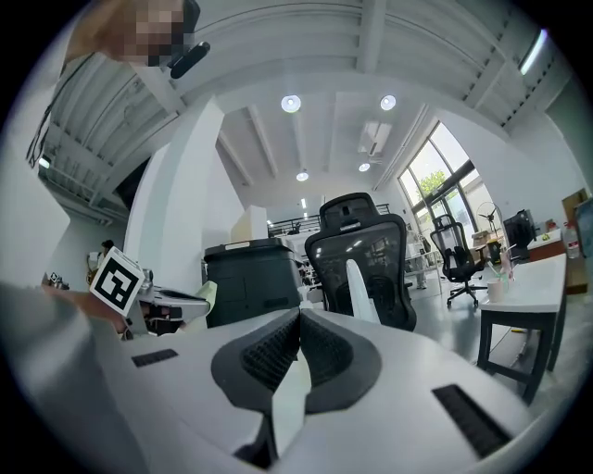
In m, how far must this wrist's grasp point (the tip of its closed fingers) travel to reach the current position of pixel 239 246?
0.630

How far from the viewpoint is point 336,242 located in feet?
2.274

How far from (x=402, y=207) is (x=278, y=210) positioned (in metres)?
5.781

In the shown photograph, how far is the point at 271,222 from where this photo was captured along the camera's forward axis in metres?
6.657

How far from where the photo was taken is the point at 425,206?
14.333 ft

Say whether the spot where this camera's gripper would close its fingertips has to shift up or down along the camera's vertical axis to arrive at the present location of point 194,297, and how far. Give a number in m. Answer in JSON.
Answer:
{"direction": "down", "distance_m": 0.063}

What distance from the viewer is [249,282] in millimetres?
677

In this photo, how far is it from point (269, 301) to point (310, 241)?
376 millimetres

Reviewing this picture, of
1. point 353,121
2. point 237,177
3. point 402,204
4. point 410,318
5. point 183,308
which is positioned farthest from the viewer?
point 237,177

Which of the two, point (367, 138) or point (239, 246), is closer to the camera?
point (239, 246)

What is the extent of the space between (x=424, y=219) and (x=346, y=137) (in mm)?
4658

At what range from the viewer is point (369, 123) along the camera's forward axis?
12.467 ft

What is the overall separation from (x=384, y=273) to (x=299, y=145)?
20.034ft

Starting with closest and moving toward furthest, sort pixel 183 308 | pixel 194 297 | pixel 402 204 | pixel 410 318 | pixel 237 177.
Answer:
pixel 183 308 < pixel 194 297 < pixel 410 318 < pixel 402 204 < pixel 237 177

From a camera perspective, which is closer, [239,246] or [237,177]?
[239,246]

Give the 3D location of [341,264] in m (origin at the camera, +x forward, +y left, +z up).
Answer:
(0.701, -0.218, -0.132)

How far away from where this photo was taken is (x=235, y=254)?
0.706m

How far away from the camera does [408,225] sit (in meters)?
5.139

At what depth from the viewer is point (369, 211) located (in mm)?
661

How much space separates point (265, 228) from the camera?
2.032 metres

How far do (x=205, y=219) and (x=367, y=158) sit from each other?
6.671m

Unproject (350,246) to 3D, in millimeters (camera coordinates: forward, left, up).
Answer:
(672, -256, -39)

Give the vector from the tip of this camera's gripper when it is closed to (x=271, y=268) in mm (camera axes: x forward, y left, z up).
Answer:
(603, 134, -98)

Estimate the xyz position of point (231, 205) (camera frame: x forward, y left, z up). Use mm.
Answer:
(2941, 1533, 743)

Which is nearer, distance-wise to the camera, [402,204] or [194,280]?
[194,280]

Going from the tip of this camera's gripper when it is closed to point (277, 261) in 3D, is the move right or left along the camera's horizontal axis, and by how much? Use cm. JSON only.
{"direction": "left", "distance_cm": 10.7}

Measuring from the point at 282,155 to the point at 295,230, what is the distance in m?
3.514
